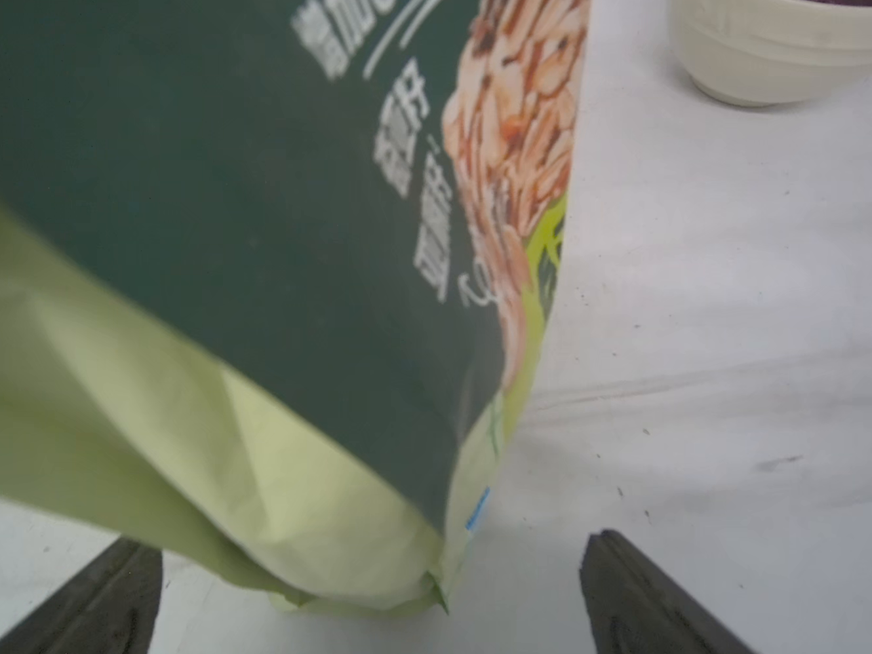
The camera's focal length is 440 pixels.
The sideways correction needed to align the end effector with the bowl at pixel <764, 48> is 6.9 inches right.
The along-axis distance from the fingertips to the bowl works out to 6.5 inches.
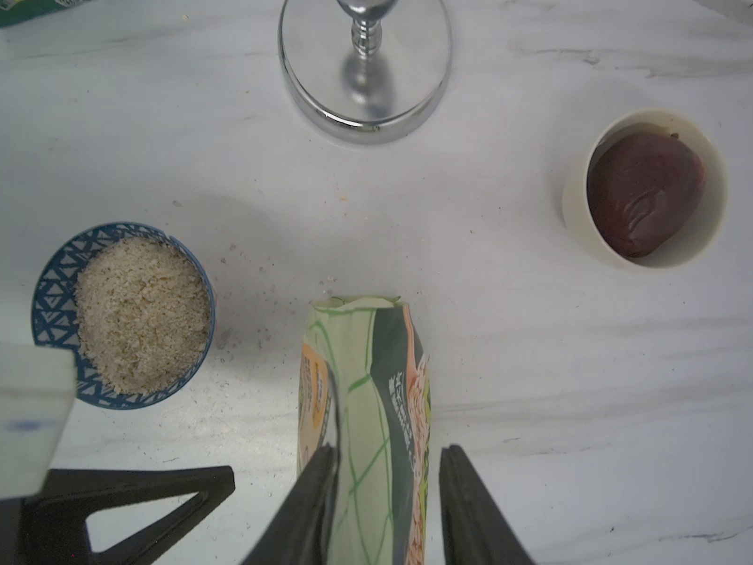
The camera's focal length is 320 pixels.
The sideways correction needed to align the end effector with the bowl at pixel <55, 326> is 9.0 inches left.
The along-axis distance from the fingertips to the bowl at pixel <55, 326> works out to 4.5 inches.
